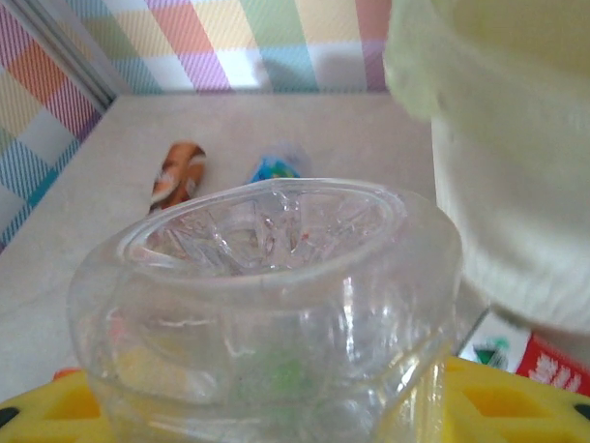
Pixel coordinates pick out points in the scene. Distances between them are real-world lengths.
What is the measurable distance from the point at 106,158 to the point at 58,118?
0.176m

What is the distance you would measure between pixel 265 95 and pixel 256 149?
0.433 feet

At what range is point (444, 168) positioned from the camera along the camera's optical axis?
0.884 feet

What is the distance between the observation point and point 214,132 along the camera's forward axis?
0.667 meters

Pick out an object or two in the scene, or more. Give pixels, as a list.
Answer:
- clear bottle [263, 280]

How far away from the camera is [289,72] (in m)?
0.656

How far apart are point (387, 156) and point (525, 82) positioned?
0.382 m

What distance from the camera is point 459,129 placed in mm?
209

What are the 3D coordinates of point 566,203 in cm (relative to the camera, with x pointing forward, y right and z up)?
(18.7, 13.3, 0.9)

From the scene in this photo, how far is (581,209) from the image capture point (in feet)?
0.604

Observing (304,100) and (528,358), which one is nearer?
(528,358)

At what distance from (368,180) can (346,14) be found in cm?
24.1

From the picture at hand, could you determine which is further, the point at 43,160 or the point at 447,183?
the point at 43,160

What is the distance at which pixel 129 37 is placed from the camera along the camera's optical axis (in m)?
0.698

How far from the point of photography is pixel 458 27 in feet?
0.960

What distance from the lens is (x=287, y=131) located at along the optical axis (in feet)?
2.027

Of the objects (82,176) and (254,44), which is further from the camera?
(82,176)

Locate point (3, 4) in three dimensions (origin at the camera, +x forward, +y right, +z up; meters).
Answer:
(0.664, -0.520, 0.387)
